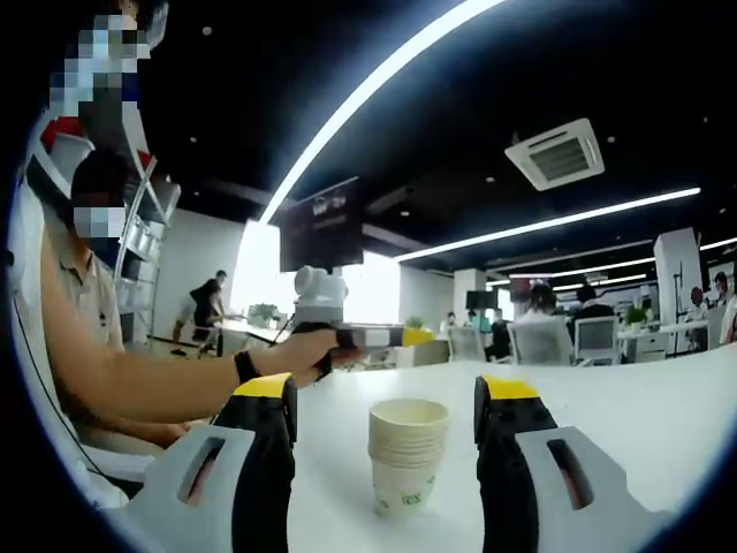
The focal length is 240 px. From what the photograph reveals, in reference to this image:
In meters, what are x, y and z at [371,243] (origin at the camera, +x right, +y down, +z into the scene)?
(-0.241, -0.581, 5.684)

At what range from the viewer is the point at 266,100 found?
1.875 meters

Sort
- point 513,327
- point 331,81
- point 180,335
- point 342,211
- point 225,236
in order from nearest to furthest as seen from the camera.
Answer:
point 342,211, point 513,327, point 331,81, point 180,335, point 225,236

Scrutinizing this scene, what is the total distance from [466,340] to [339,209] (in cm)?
177.5

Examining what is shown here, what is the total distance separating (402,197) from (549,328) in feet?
9.598

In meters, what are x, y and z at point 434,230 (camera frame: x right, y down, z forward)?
(1.036, -0.735, 4.668)

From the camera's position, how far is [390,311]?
5936 mm

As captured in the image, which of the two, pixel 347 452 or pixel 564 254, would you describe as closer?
pixel 347 452

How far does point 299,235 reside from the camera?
1186 mm

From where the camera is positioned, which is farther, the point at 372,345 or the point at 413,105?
the point at 413,105

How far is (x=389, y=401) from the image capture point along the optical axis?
0.207 meters

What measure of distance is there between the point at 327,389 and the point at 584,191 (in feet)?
12.230

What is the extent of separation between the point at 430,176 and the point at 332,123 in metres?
1.558

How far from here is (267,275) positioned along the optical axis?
4652 mm

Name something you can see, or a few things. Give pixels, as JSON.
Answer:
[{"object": "white desk", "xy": [645, 403]}]

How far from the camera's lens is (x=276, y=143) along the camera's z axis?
254.6cm

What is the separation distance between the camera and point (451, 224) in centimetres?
424.2

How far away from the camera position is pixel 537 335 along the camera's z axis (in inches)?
50.47
